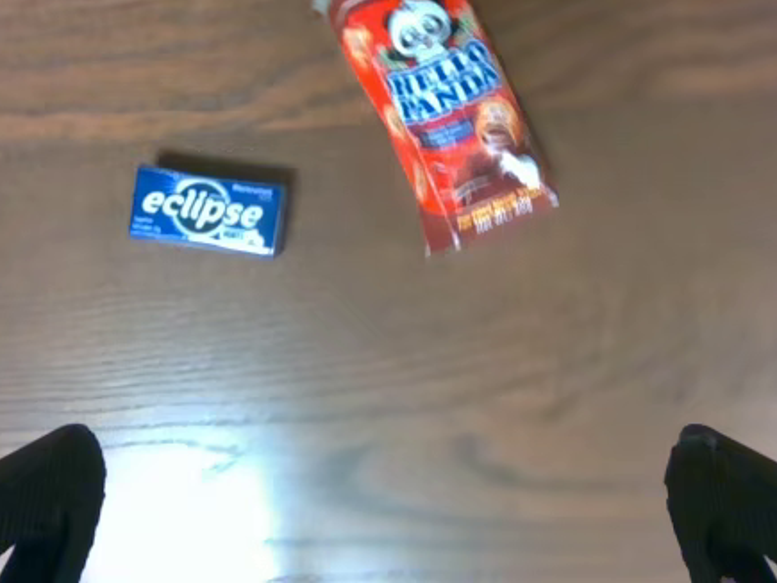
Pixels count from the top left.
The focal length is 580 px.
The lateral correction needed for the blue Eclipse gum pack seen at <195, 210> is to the left.
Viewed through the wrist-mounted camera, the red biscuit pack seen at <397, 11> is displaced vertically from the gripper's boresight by 64 mm up.
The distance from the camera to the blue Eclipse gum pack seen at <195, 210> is 299 mm.
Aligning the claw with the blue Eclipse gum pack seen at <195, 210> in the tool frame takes 98 mm left and 30 mm down.
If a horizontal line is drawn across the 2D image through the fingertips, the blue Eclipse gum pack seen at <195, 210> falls above it.
